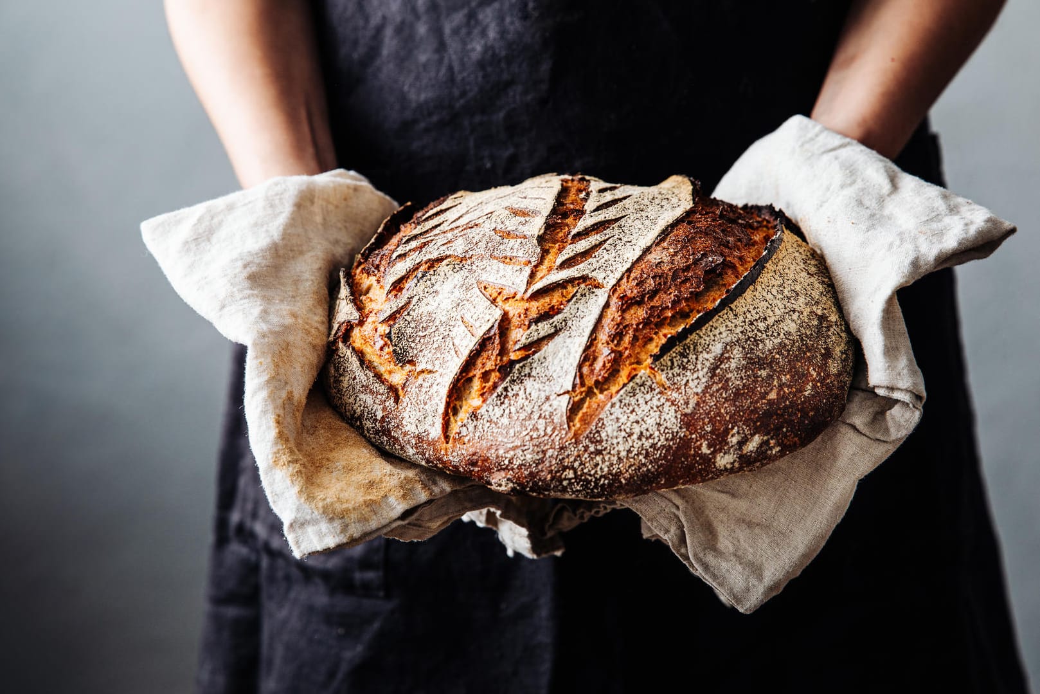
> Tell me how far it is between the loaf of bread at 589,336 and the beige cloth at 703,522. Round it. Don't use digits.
thirteen centimetres
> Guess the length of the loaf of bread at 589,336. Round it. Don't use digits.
twenty-six centimetres
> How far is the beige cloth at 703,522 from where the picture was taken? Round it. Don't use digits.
fifty-nine centimetres
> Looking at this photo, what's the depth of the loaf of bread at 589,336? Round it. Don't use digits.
fifty-three centimetres
